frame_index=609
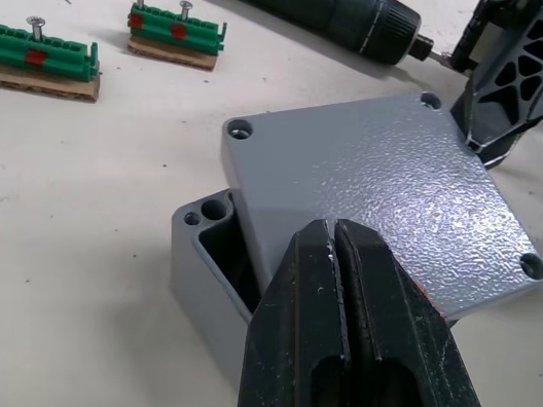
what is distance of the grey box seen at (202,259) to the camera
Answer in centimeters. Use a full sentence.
Along the camera's viewing axis, the grey box seen at (202,259) is 10.9 centimeters out.

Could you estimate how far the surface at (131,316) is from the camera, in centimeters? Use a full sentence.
By my estimate, the surface at (131,316) is 12.9 centimeters from the camera.

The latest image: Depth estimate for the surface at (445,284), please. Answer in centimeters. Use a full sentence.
The estimated depth of the surface at (445,284) from the camera is 10.1 centimeters.

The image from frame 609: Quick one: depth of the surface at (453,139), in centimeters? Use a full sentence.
The surface at (453,139) has a depth from the camera of 12.5 centimeters.

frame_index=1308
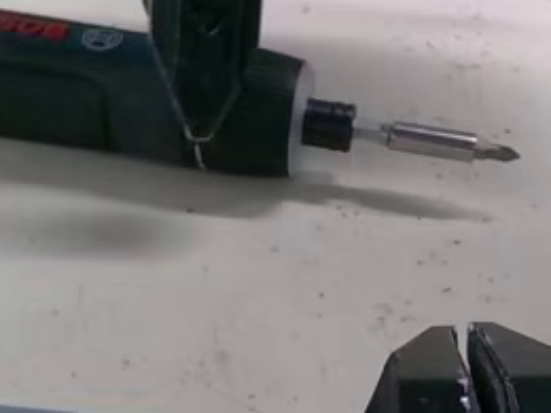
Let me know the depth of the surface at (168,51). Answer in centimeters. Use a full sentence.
Along the camera's viewing axis, the surface at (168,51) is 21.2 centimeters out.

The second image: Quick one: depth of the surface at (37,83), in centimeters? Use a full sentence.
Seen from the camera, the surface at (37,83) lies at a depth of 24.5 centimeters.

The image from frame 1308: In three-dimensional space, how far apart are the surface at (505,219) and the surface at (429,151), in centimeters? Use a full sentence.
The distance separating the surface at (505,219) and the surface at (429,151) is roughly 3.2 centimeters.

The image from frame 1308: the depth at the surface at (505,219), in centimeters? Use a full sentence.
The picture puts the surface at (505,219) at a depth of 25.4 centimeters.

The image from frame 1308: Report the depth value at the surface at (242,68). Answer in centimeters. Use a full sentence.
The picture puts the surface at (242,68) at a depth of 22.4 centimeters.

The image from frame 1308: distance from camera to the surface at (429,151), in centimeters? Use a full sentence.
In camera coordinates, the surface at (429,151) has a depth of 25.5 centimeters.

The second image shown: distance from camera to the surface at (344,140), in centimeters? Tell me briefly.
The surface at (344,140) is at a depth of 25.4 centimeters.

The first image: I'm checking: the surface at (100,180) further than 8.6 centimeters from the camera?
Yes.

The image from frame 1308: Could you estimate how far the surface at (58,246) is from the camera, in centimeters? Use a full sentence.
The distance from the camera to the surface at (58,246) comes out to 23.4 centimeters.

